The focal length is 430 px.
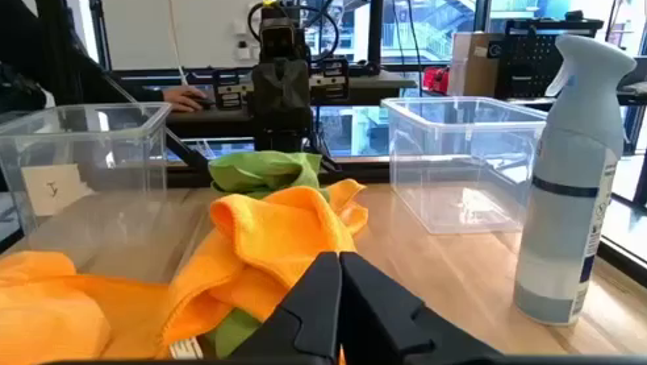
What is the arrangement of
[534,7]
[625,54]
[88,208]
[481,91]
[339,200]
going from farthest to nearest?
[534,7], [481,91], [339,200], [88,208], [625,54]

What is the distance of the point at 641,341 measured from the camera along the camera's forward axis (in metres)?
0.371

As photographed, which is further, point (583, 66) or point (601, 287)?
point (601, 287)

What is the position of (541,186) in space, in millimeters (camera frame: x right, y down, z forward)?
(182, 4, 367)

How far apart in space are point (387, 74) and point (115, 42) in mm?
2893

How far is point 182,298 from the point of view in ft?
0.956

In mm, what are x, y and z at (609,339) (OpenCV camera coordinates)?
(247, 135, 374)

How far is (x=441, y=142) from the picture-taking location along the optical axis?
52.2cm

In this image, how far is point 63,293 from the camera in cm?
37.6

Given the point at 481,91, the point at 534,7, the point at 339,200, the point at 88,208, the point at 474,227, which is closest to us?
the point at 88,208

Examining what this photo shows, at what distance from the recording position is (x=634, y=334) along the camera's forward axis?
14.96 inches

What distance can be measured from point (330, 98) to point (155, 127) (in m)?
0.233

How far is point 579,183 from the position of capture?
34.6 centimetres

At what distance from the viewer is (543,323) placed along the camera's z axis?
0.392 metres

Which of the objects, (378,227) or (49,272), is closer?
(49,272)

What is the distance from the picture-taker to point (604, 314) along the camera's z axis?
0.407 m

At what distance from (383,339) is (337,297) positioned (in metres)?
0.014

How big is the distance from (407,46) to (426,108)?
10.512 ft

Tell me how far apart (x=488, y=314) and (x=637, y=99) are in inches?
112.73

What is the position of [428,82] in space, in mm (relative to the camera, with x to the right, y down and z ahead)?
(755, -723, 3167)

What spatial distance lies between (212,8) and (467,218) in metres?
3.228

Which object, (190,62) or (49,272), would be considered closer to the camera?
(49,272)

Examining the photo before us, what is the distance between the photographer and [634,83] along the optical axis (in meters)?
2.905
